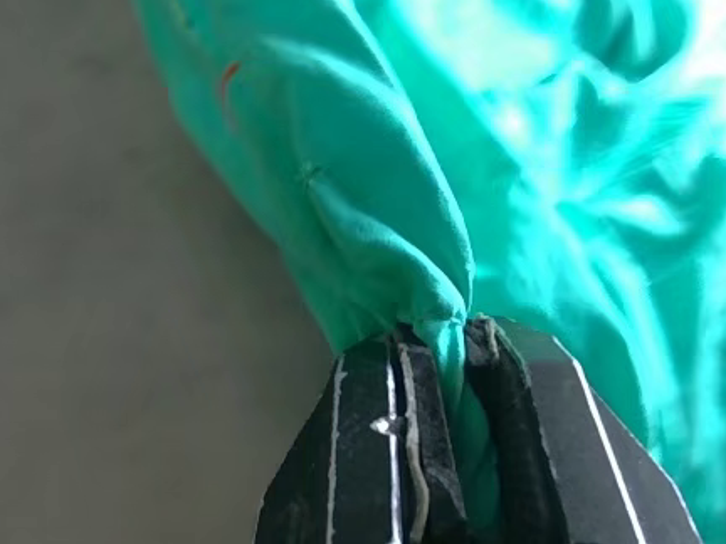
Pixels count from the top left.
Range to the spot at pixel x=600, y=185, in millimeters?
I'd estimate 164mm.
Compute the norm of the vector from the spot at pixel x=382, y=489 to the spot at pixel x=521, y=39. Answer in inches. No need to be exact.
About 6in.
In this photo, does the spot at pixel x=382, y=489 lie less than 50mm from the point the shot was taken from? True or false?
False.
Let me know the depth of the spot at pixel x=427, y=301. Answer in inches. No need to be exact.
Roughly 3in.
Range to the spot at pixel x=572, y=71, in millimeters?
185mm, roughly.
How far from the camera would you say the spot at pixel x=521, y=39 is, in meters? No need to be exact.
Somewhere near 0.18m.
